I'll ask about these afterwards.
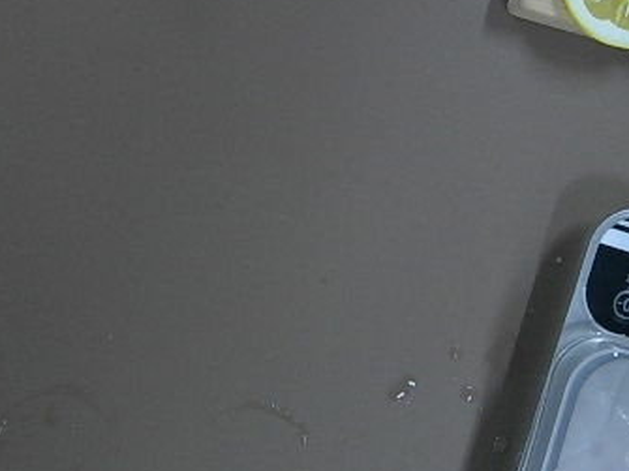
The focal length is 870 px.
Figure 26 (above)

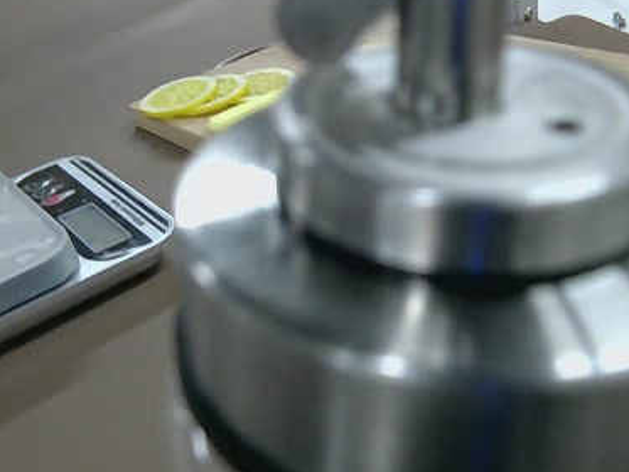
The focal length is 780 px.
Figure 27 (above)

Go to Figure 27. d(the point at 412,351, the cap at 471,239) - 1.3 inches
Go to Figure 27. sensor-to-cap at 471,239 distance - 7.6 inches
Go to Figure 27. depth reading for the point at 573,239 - 8.0 inches
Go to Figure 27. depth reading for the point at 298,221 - 8.3 inches
